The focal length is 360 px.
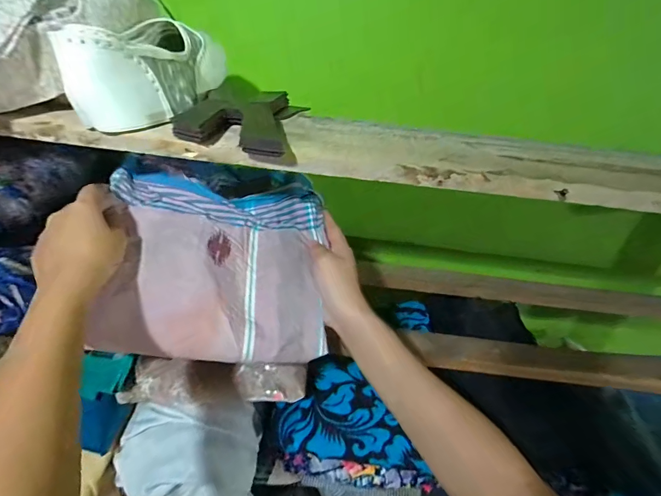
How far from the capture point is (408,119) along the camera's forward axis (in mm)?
602

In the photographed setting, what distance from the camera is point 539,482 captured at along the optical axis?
0.300 m

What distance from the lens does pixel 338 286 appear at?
1.186 ft

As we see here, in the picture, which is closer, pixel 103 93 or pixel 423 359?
pixel 103 93

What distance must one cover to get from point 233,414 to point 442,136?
43.6cm

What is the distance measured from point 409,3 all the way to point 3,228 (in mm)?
579

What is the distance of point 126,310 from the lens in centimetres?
32.5

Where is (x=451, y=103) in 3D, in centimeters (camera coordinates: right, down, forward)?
(17.0, -20.4, 51.0)

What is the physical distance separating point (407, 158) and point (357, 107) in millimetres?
383

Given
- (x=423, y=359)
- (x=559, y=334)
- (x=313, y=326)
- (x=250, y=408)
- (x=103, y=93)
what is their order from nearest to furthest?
(x=103, y=93)
(x=313, y=326)
(x=423, y=359)
(x=250, y=408)
(x=559, y=334)

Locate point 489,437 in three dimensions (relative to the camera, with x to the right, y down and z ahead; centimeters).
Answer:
(13.9, 16.5, 31.6)

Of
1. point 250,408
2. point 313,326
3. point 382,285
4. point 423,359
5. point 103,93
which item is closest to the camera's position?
point 103,93

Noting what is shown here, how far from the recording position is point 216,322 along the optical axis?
0.345 metres

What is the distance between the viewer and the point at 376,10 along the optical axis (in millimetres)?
584

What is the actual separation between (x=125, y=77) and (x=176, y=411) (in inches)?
15.32

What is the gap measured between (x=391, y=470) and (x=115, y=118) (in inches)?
19.53

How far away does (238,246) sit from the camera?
0.400 metres

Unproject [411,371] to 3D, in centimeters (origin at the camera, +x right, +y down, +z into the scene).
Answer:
(7.5, 11.4, 33.4)

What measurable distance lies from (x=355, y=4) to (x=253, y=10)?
0.223 meters

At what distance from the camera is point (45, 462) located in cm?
19.0

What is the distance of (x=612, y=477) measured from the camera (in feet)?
1.555

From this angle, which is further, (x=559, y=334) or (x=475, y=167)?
(x=559, y=334)

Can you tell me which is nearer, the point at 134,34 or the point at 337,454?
the point at 134,34
